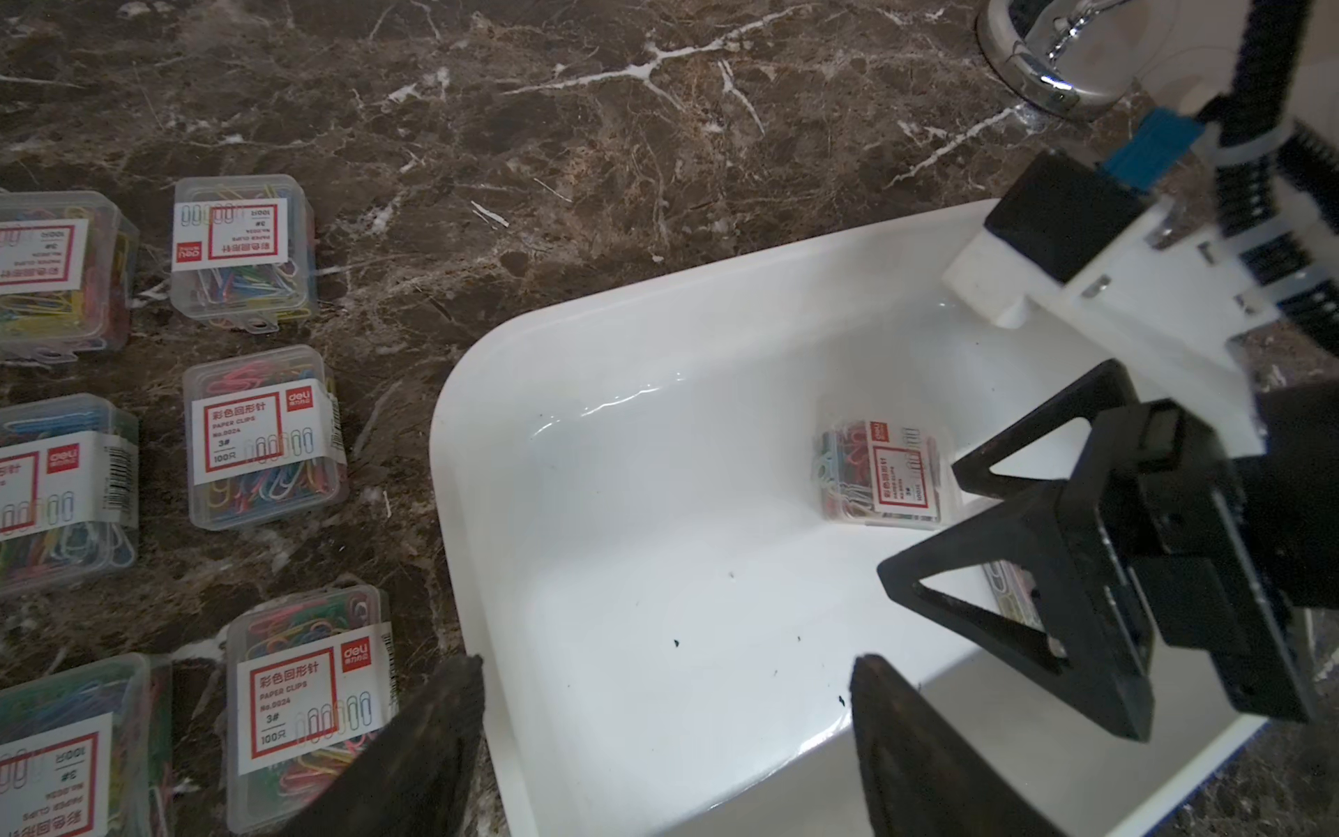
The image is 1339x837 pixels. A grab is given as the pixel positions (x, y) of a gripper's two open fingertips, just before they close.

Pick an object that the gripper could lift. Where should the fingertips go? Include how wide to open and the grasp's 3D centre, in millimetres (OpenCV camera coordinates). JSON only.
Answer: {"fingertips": [[180, 458], [373, 423]], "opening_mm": 78, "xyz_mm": [-177, 10, 216]}

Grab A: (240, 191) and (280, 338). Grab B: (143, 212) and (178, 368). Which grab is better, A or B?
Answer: A

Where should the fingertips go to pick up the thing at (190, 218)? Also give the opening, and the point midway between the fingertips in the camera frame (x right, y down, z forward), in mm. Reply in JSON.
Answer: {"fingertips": [[169, 262], [345, 258]], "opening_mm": 78, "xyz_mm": [-208, -76, 241]}

